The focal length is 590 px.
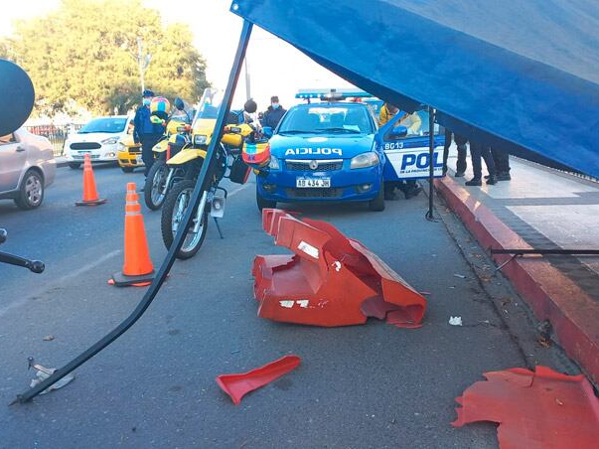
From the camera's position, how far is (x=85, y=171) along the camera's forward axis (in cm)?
1112

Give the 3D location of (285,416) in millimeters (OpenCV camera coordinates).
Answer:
(-73, 1019, 3135)

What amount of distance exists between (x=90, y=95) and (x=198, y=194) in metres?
44.3

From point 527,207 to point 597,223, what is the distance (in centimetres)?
155

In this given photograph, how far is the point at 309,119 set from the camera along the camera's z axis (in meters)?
10.1

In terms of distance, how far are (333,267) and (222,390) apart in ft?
3.91

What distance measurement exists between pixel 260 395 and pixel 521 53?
2254mm

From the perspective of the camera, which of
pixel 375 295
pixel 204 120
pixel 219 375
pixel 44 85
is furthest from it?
pixel 44 85

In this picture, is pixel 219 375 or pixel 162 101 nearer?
pixel 219 375

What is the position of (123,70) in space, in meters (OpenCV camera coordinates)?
(-13.28, -11.68, 44.96)

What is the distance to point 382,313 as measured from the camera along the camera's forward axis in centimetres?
444

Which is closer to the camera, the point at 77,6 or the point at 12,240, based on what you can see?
the point at 12,240

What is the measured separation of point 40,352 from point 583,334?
349 cm

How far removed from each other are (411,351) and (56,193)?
1048 cm

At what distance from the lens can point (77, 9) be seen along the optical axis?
44.1 m

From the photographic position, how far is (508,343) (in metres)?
4.02

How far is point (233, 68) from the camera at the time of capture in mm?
3513

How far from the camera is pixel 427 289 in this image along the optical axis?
524 centimetres

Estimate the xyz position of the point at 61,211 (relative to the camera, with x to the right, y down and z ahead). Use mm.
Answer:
(-4026, -227, 10076)

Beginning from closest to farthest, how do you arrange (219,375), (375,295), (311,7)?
(311,7) < (219,375) < (375,295)

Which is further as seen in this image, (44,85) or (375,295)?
(44,85)

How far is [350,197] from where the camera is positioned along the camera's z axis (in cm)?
866

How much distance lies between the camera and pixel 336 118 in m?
9.98
